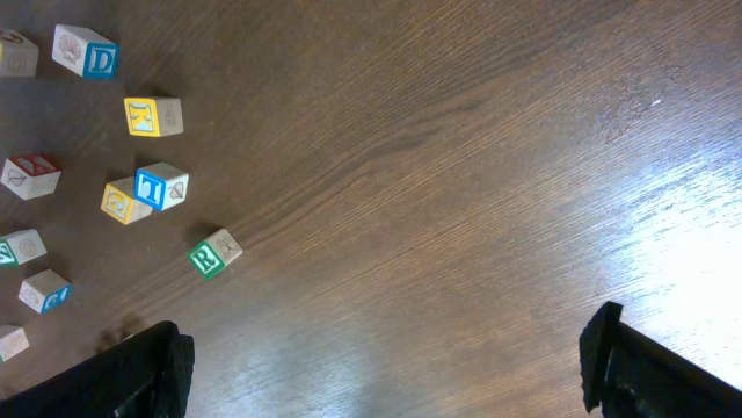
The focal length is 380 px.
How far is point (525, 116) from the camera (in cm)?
27.2
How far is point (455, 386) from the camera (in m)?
0.358
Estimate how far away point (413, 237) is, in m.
0.321
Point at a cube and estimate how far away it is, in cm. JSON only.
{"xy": [215, 253], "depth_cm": 33.7}
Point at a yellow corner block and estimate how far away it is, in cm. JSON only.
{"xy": [140, 106], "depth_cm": 30.5}
